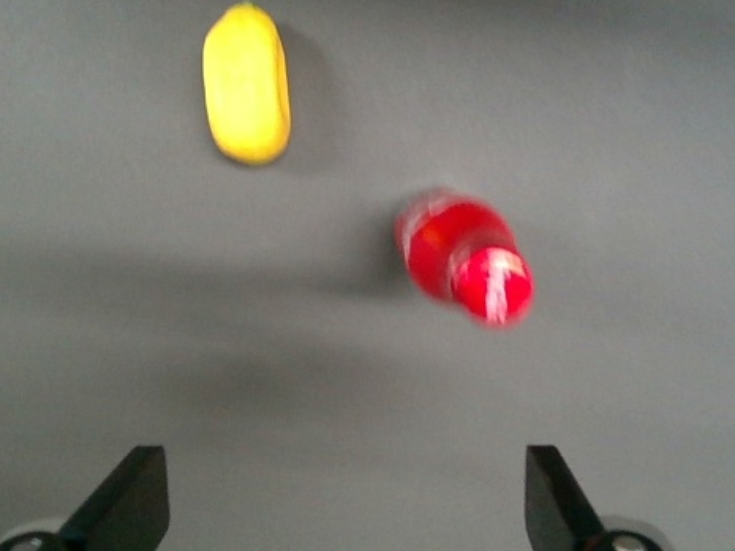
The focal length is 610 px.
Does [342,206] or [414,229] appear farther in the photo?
[342,206]

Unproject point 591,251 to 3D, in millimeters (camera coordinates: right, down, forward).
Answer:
(144, -15, 386)

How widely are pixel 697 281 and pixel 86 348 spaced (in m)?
0.394

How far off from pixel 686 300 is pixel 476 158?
6.62 inches

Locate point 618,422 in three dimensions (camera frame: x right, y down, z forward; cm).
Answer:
(16.8, 9.8, 40.6)

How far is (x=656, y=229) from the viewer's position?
385 mm

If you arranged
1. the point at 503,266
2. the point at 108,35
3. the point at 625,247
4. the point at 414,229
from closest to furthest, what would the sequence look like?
the point at 503,266, the point at 414,229, the point at 108,35, the point at 625,247

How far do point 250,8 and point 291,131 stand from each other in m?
0.074

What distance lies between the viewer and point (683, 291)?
39.3 cm

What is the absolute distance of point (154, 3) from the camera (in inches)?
13.87

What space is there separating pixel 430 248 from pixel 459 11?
0.169 metres

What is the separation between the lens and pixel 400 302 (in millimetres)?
388

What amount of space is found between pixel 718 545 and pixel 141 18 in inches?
20.20

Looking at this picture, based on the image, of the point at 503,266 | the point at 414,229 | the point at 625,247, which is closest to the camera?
the point at 503,266

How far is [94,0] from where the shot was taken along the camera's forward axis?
1.151 ft

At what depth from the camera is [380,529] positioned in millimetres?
414

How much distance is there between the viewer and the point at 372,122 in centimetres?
36.8

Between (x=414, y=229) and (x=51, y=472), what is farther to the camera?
(x=51, y=472)

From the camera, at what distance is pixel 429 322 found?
391 millimetres

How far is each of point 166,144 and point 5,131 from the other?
9.6 centimetres

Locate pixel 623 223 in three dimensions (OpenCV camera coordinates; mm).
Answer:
(163, -33, 384)

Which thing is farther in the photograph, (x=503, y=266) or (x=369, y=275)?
(x=369, y=275)

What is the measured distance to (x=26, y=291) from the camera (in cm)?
37.9
